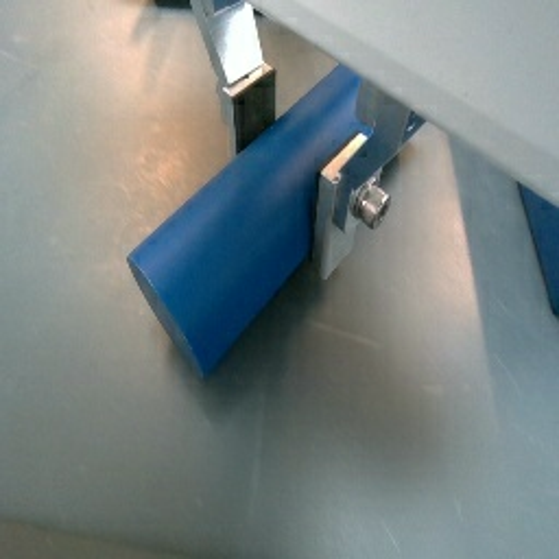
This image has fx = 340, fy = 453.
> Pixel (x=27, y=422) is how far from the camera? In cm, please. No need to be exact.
13 centimetres
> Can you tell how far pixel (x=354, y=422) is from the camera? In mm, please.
127 millimetres
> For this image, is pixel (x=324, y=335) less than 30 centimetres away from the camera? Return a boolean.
true
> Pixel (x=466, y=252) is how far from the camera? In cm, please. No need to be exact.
16 centimetres
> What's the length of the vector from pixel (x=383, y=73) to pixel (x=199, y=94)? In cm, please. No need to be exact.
16 centimetres
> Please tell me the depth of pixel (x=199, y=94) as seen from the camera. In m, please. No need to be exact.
0.20 metres
